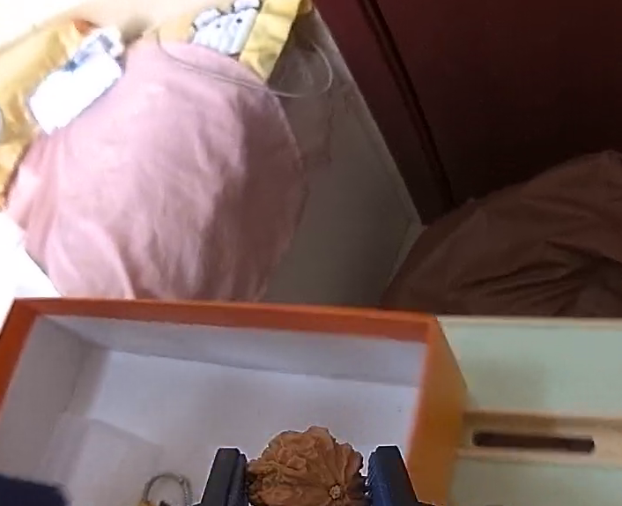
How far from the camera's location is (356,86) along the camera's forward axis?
736 mm

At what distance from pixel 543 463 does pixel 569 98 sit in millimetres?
552

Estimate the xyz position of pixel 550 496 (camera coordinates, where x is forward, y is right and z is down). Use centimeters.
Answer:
(17.8, 9.2, 9.0)

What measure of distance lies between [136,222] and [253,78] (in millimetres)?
211

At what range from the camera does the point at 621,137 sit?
612 mm

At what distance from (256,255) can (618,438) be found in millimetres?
449

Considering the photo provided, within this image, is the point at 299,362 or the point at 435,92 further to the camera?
the point at 435,92

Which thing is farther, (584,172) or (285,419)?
(584,172)

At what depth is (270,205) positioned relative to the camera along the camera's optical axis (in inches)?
23.74

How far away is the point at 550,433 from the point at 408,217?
79.2 centimetres

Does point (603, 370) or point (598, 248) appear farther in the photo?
point (598, 248)

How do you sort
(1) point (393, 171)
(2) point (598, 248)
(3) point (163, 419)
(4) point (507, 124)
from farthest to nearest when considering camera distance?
(1) point (393, 171)
(4) point (507, 124)
(2) point (598, 248)
(3) point (163, 419)

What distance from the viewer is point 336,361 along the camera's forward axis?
0.726 feet

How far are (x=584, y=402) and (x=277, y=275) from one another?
1.542ft

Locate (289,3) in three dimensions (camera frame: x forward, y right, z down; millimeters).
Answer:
(620, -25, -308)

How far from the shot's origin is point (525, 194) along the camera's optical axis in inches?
24.44

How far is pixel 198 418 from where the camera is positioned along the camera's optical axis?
0.855 feet

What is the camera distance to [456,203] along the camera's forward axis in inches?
35.02

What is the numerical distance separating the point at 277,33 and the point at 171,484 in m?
0.53

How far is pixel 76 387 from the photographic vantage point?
310 millimetres

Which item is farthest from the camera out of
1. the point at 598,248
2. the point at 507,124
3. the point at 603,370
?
the point at 507,124

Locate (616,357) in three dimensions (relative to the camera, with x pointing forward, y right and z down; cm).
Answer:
(19.6, 12.6, 4.0)

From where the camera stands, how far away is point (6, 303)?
54.9 cm
